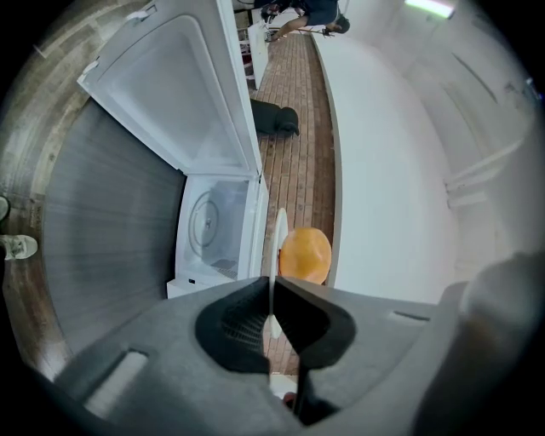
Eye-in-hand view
Input: is the spot at pixel (333, 157) further away than 2 meters from cam
True or false?
Output: false
Input: How far into the scene is the spot at pixel (272, 161), counting from the camera in metres? Leave out the unit.
Output: 0.88
Input: What's the distance from my viewpoint to the spot at pixel (291, 217) in metres? Leave out the unit.
Output: 0.83
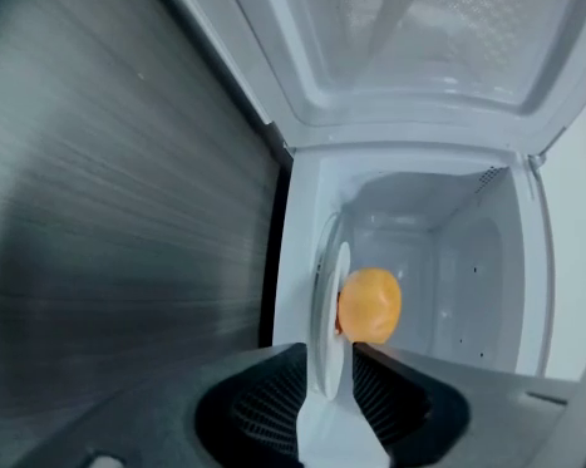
Input: is the white plate near (330, 301) further away than 0.3 meters from cam
True or false?
Output: false
Input: How far into the scene is the spot at pixel (375, 325), counting from the camera in metres? Leave out the unit.
Output: 0.14
Input: What's the distance from my viewpoint to the spot at pixel (451, 274) in metres? Leave out the unit.
Output: 0.25
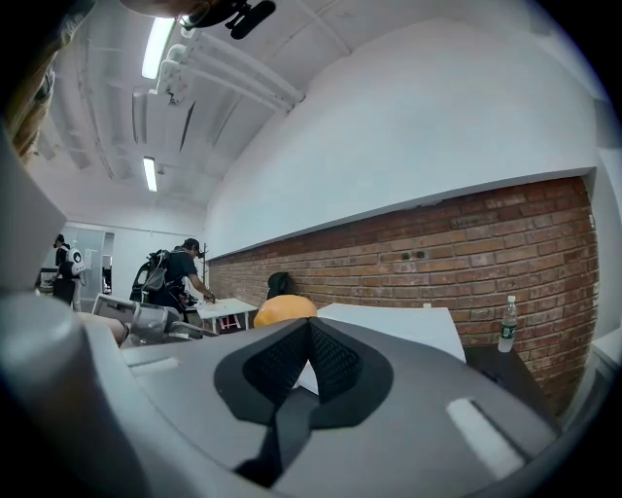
Input: is the spot at pixel (383, 144) further away than 0.5 meters from cam
True or false?
Output: true
Input: How far into the scene is the food near (284, 309), counting from the camera in metres? Leave out the unit.
Output: 0.19
Input: What's the distance from my viewpoint to the spot at pixel (352, 295) in metres? Leave out the unit.
Output: 0.82
